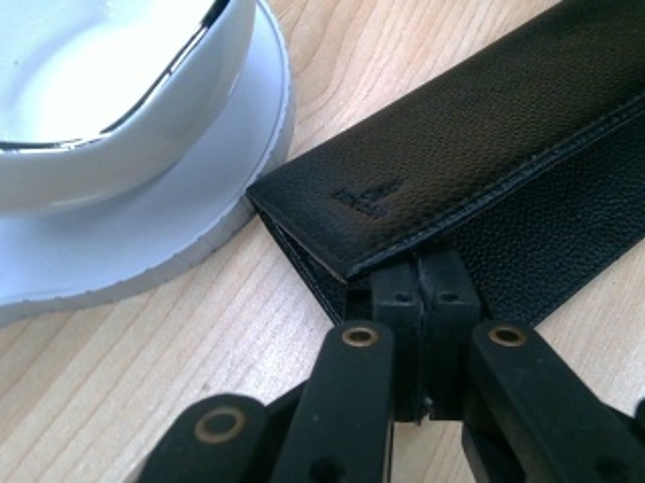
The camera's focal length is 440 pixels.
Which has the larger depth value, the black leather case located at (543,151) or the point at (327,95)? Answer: That would be the point at (327,95).
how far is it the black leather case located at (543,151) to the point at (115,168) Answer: They're about 10.5 centimeters apart.
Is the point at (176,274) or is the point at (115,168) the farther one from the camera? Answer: Probably the point at (176,274).
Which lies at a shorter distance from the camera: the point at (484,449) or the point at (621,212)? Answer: The point at (484,449), by the look of it.
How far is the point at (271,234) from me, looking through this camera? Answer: Close to 16.4 centimeters.
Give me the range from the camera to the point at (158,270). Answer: The camera is 15.8 centimeters from the point at (158,270).
